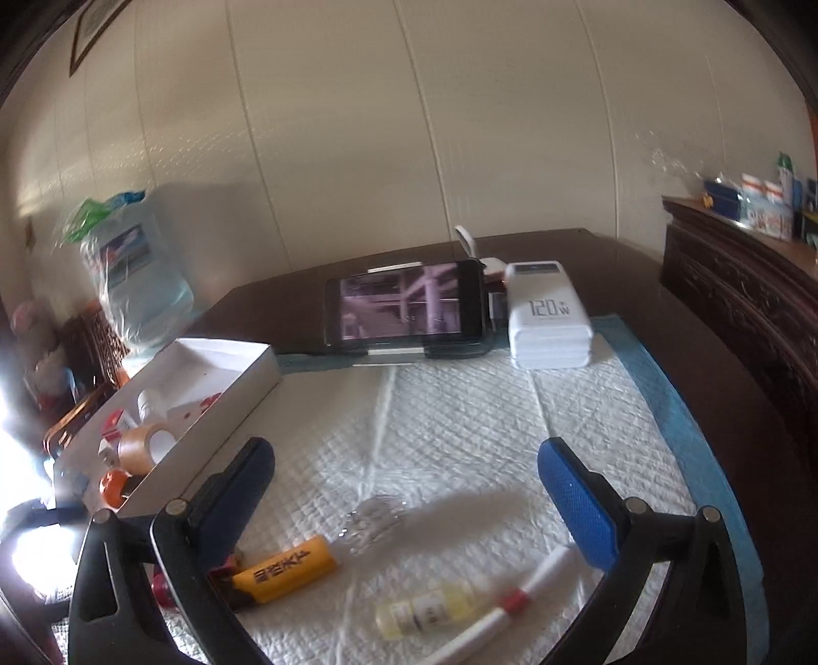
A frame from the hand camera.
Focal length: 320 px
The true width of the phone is 3 inches.
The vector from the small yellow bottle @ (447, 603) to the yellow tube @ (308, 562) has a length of 3 inches.
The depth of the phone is 11 inches.
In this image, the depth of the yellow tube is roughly 5 inches.
